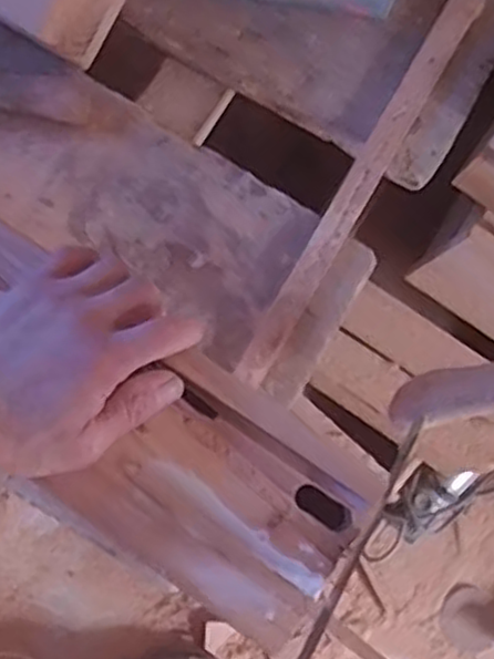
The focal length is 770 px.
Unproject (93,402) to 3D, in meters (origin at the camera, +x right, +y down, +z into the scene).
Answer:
(-0.080, 0.038, 0.394)

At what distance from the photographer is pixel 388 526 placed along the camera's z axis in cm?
122.4

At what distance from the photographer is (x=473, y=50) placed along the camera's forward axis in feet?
2.177

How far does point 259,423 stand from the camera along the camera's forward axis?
44.9 centimetres

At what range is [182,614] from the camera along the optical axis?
1197 millimetres

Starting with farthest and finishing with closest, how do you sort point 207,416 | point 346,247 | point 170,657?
point 170,657 > point 346,247 > point 207,416

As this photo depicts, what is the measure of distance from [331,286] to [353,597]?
79.8cm

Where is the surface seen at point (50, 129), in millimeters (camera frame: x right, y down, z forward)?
(-157, -159, 600)

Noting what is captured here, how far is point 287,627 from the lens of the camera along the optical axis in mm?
429

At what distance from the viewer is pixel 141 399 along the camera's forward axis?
0.416m

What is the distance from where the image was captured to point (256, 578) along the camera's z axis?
1.409 ft

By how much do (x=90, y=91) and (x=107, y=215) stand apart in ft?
0.344

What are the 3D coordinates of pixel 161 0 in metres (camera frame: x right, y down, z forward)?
(-0.073, -0.276, 0.645)

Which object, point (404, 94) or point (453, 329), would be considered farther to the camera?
point (453, 329)

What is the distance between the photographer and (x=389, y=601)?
1255mm

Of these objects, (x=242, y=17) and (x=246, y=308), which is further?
(x=242, y=17)

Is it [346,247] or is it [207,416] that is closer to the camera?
[207,416]

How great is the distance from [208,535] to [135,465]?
5.7 cm

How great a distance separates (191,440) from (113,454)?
0.149 ft

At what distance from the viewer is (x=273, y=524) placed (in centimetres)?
43.5

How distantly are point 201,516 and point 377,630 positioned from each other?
36.16 inches

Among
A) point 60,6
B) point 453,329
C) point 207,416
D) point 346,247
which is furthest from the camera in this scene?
point 453,329

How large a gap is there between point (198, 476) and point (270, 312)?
0.594ft
